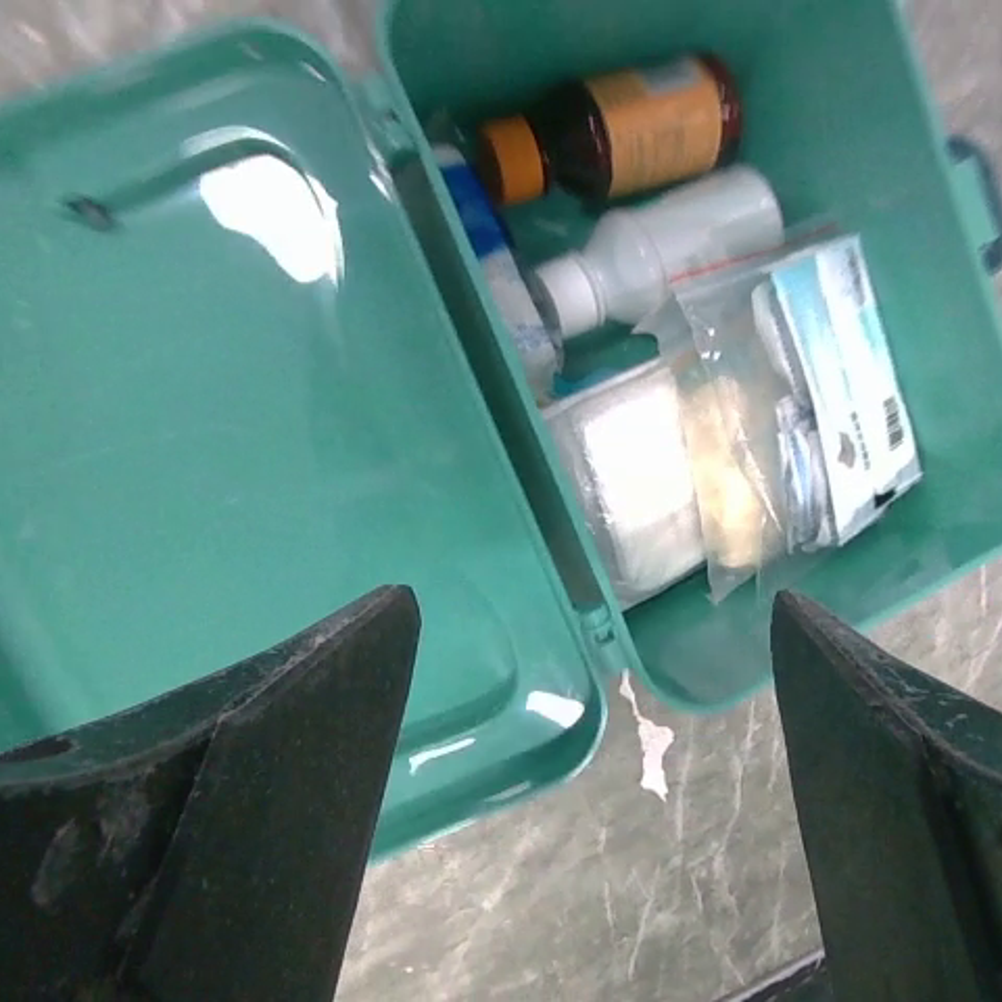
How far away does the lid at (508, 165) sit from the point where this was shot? Roughly 29.5 centimeters
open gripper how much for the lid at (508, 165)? Roughly 2.5 centimeters
